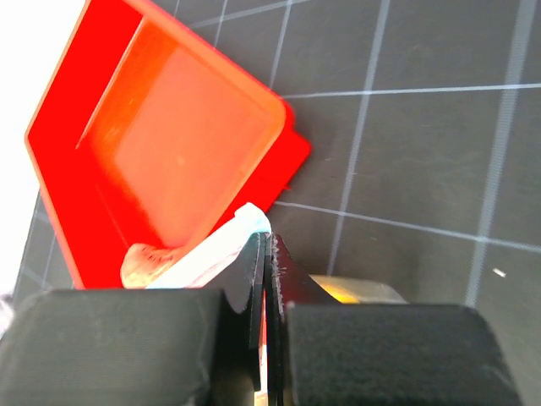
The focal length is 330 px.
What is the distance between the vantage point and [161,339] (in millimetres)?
31

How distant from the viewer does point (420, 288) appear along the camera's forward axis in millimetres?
240

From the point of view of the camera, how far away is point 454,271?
0.23m

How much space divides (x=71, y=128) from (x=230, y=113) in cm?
34.3

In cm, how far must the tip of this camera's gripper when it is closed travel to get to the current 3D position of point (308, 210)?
15.8

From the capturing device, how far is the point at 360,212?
27.5 cm

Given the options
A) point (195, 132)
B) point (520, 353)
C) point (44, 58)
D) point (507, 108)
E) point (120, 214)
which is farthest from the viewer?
point (44, 58)

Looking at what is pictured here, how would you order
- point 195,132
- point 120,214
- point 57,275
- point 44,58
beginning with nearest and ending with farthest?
point 195,132 < point 120,214 < point 57,275 < point 44,58

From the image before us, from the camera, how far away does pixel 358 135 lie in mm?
287

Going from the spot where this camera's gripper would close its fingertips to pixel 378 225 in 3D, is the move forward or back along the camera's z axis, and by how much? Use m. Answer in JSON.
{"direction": "forward", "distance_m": 0.115}

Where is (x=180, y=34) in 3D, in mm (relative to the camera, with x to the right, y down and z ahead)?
(-90, -166, 323)

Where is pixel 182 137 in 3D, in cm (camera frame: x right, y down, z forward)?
(-11.4, -8.3, 41.9)

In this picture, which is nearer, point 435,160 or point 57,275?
point 435,160

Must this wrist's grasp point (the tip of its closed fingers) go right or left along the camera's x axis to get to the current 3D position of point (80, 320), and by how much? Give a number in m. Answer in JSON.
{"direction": "left", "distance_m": 0.016}

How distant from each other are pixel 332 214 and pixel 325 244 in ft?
0.09

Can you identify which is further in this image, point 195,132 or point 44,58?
point 44,58

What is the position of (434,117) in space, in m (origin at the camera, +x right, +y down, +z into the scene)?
(0.126, -0.065, 0.253)

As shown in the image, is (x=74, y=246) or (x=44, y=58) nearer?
(x=74, y=246)

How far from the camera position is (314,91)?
0.32 m

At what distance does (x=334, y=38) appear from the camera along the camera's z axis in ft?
1.04

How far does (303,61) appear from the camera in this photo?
13.13 inches

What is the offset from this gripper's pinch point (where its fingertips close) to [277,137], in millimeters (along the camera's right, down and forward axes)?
(7, -65, 88)

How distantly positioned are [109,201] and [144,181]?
8.3 cm

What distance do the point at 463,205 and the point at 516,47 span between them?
116mm

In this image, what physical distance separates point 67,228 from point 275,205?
0.27 metres

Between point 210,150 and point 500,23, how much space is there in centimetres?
28.8

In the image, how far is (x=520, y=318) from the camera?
0.672 feet
